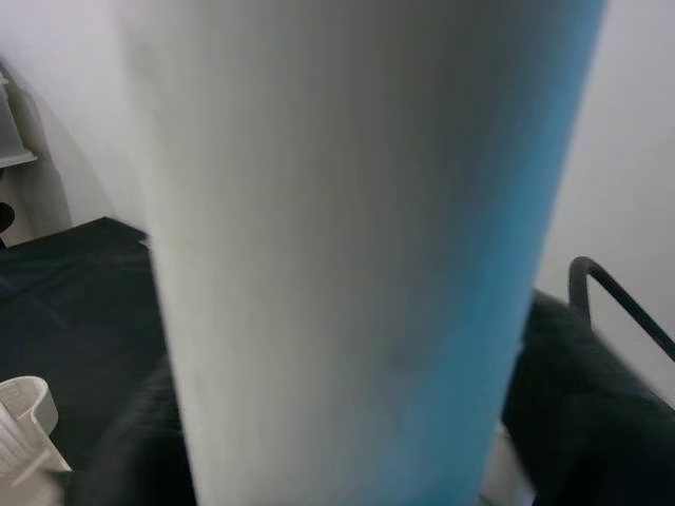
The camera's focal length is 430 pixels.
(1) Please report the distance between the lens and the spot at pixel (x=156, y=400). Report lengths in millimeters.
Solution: 70 mm
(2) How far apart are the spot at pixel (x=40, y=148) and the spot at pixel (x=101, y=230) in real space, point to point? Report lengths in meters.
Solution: 0.242 m
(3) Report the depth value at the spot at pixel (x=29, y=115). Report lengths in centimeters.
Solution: 85.6 cm
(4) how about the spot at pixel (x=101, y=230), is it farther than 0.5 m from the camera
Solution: Yes
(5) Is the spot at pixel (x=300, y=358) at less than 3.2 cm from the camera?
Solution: No
